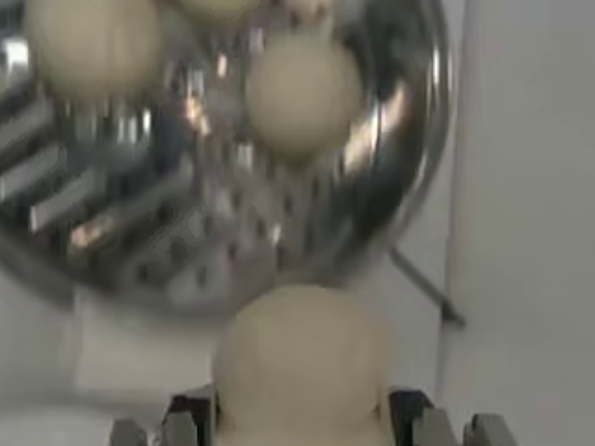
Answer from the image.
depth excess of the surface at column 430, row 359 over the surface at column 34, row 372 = 14.0 cm
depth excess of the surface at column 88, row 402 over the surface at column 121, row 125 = 9.5 cm
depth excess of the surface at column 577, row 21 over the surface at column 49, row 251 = 34.8 cm
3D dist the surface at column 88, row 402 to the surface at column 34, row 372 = 4.6 cm
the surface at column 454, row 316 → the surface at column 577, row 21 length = 34.9 cm
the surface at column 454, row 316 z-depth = 58.3 cm
